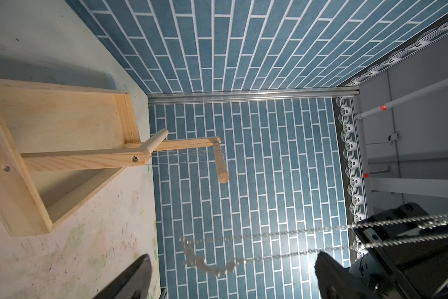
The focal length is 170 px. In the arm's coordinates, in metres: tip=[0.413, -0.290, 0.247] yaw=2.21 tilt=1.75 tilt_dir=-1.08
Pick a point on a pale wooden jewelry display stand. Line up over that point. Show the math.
Pale wooden jewelry display stand: at (64, 123)
Going straight down, the gripper lands: left of the picture
Error right in the picture ≈ -0.237 m (measured in the arm's xy plane; from this camera angle, the point appears right of the landing spot)
Error up in the picture ≈ 0.008 m
Picture right, in the arm's axes = (cos(yaw), sin(yaw)) = (cos(2.21), sin(2.21)) = (-0.597, 0.803)
Picture up, in the arm's axes = (-sin(yaw), cos(yaw)) = (-0.803, -0.597)
Move = error right · picture right + error up · picture up = -0.237 · (-0.597, 0.803) + 0.008 · (-0.803, -0.597) = (0.135, -0.195) m
Target = tip + move = (0.413, -0.290) + (0.135, -0.195) = (0.548, -0.485) m
Length of the move = √(0.135² + (-0.195)²) = 0.237 m
Lined up to begin with (within 0.02 m)? 0.237 ≥ 0.02, so no
